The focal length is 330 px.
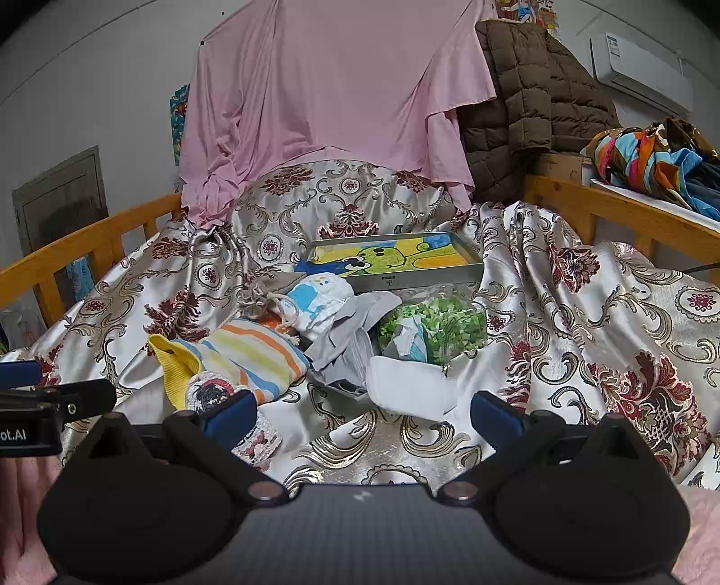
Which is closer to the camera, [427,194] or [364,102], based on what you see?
[427,194]

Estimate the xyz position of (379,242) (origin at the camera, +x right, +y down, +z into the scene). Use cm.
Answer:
(3.6, -17.0, 79.1)

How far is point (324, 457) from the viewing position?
0.25m

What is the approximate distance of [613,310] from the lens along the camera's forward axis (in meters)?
0.34

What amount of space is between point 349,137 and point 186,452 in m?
1.24

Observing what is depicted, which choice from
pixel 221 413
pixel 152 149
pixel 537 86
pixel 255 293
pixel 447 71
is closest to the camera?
pixel 221 413

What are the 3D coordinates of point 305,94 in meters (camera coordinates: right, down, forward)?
(-0.217, -0.809, 1.032)

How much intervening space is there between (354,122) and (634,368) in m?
1.17

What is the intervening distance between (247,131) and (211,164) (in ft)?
0.64

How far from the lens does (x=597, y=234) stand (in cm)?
57.6

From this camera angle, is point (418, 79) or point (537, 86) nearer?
point (537, 86)

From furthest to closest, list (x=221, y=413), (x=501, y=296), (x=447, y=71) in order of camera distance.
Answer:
1. (x=447, y=71)
2. (x=501, y=296)
3. (x=221, y=413)

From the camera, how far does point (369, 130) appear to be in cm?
111.4

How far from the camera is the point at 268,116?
1086 millimetres

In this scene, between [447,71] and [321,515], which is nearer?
[321,515]

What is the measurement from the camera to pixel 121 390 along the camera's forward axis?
29.6cm

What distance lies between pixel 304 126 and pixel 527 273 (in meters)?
0.96

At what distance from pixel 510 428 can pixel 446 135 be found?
3.205 feet

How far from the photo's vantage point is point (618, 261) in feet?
1.29

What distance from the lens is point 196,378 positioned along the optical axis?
0.25 m

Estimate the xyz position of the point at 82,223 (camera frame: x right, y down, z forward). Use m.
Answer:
(-1.476, -0.474, 1.240)

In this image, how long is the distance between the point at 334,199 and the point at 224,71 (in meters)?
0.84

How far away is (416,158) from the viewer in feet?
3.63
